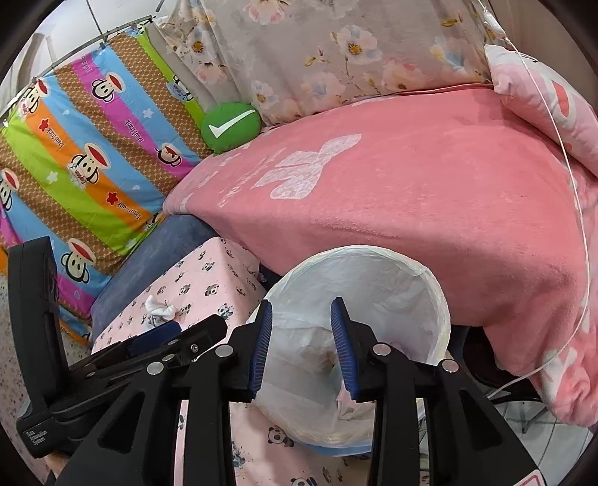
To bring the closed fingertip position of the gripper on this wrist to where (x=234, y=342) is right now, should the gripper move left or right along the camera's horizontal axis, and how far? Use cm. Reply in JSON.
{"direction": "left", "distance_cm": 2.8}

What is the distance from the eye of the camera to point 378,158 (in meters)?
0.40

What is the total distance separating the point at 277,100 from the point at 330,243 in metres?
0.94

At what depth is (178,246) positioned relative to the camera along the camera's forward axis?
2.624ft

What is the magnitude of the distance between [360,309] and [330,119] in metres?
0.67

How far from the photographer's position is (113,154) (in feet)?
2.50

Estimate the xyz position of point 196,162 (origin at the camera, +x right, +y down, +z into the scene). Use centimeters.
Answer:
(-58.9, -50.5, 115.7)

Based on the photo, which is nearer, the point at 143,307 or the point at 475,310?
the point at 475,310

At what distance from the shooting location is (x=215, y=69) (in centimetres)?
88.2

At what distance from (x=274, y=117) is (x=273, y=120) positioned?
1.32 inches

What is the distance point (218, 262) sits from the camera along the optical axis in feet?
1.56

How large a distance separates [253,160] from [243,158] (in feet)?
0.39

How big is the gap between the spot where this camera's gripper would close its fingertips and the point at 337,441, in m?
0.13

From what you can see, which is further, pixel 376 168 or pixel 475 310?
pixel 376 168

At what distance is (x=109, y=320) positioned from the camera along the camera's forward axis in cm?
60.3

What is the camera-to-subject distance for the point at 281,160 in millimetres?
619

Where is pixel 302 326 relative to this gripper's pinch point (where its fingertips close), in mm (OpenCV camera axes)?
(2, 81, 220)

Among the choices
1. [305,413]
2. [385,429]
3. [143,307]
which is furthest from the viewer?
[143,307]

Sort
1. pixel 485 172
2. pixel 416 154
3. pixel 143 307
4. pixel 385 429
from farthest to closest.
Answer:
1. pixel 143 307
2. pixel 416 154
3. pixel 485 172
4. pixel 385 429

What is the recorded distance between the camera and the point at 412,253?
10.80 inches

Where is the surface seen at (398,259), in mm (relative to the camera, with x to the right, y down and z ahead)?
(118, 9, 261)

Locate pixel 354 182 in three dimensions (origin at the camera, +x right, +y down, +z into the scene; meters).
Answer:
(0.092, -0.119, 0.377)

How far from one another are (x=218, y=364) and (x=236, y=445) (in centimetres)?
21.9

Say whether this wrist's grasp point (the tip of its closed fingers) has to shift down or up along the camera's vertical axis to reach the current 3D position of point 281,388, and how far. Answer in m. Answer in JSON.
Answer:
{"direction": "down", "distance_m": 0.138}

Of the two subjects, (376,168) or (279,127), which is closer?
(376,168)

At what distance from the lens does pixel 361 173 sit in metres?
0.39

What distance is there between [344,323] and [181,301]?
1.435 feet
